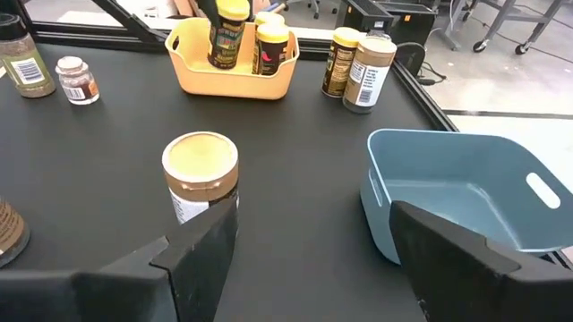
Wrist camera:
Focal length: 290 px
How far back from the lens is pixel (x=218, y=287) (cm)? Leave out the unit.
8.7
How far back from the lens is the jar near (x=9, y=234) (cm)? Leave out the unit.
25.1
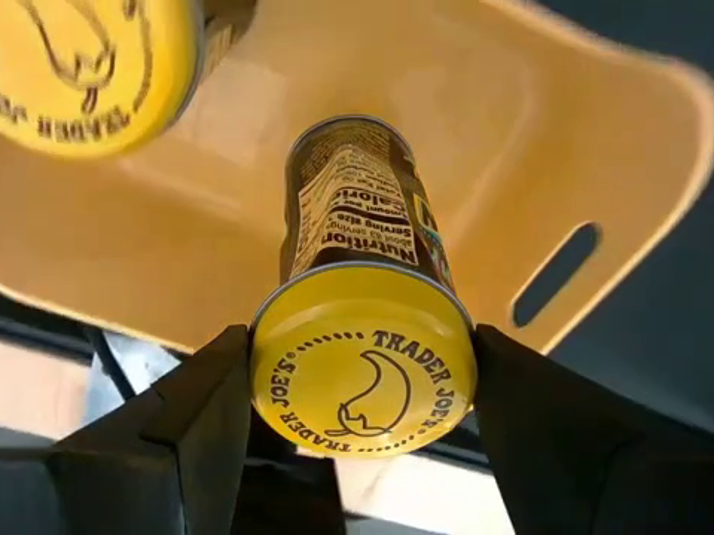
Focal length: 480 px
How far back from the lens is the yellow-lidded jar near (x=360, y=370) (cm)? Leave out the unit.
8.9
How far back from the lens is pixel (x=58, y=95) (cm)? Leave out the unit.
8.2
